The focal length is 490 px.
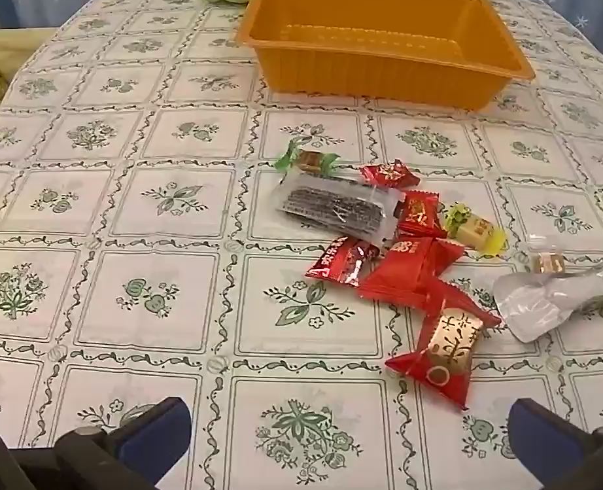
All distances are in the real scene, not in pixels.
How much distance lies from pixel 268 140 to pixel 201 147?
5.7 centimetres

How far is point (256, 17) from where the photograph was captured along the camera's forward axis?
17.19 inches

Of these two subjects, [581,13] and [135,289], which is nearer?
[135,289]

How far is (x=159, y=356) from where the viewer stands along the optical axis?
27.0 cm

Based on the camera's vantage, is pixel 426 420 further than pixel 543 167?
No

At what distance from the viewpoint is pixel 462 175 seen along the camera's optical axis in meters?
0.387

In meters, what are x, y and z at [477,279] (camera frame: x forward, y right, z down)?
(0.314, 0.118, 0.022)

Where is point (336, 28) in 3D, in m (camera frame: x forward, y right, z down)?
(0.560, 0.038, -0.267)

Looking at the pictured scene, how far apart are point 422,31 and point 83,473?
0.599 m

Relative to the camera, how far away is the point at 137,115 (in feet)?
1.426

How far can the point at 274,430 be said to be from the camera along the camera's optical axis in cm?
24.3

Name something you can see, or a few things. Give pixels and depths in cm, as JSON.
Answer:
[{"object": "red-and-gold sweet", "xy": [446, 358], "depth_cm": 24.6}, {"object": "green-ended candy", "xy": [309, 161], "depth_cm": 37.0}, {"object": "empty orange tray", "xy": [292, 60], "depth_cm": 41.9}, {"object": "silver pouch", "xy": [554, 296], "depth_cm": 28.3}, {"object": "yellow candy", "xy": [475, 228], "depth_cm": 33.0}, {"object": "dark seaweed pack", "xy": [335, 207], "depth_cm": 32.8}]

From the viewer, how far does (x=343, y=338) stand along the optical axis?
0.923ft

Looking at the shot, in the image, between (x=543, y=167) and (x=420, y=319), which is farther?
(x=543, y=167)

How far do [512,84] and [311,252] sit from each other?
35.0 centimetres

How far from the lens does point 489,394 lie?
0.839 feet

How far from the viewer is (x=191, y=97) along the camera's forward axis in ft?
1.489
